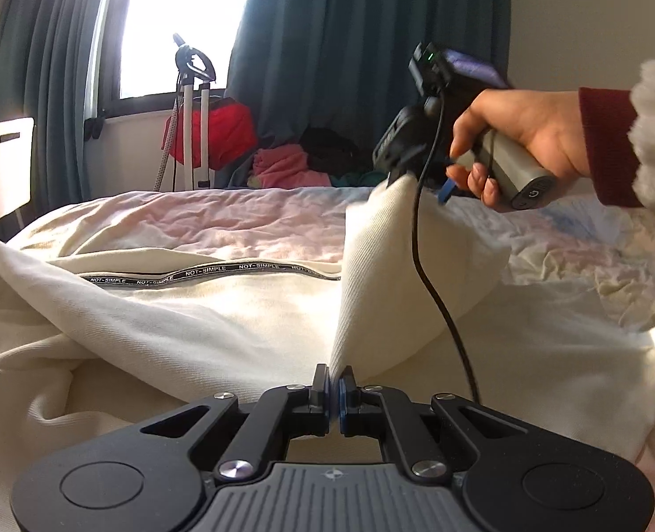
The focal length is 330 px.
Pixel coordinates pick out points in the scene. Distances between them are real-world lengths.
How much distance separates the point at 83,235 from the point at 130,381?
1.021 ft

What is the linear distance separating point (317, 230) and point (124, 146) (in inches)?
59.77

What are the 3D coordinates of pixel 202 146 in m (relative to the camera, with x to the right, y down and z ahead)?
(-0.501, -0.488, 1.199)

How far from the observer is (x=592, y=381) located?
0.213 metres

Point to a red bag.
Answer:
[194,118]

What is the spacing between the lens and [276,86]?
1430mm

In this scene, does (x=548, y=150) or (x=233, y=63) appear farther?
(x=233, y=63)

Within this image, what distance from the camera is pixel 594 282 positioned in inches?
17.81

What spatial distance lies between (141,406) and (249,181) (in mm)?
1346

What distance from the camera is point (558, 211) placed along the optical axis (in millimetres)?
868

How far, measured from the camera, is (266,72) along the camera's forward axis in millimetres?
1395

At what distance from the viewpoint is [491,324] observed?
11.33 inches

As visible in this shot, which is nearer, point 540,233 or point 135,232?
point 135,232

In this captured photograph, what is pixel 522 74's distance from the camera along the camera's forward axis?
1.526 m

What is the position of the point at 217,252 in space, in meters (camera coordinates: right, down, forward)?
(-0.137, -0.018, 0.398)

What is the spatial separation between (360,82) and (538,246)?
137.4 centimetres

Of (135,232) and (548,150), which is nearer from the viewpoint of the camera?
(548,150)

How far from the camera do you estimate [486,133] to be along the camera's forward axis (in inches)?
8.86

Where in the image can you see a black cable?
(437, 295)

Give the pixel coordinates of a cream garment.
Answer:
[242, 313]
